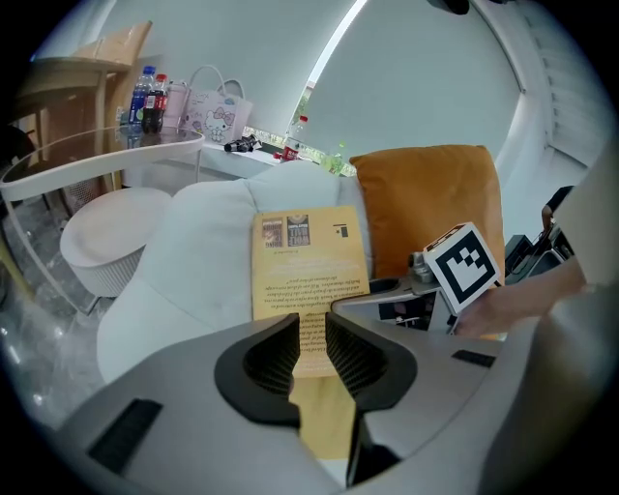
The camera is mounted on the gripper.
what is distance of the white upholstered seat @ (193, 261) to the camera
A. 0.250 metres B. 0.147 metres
B
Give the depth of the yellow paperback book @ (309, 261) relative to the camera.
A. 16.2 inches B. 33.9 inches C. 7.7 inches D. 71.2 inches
C
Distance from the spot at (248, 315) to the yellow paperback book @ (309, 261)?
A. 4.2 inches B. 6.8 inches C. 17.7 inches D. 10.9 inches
A
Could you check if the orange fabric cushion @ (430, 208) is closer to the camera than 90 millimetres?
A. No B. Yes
A
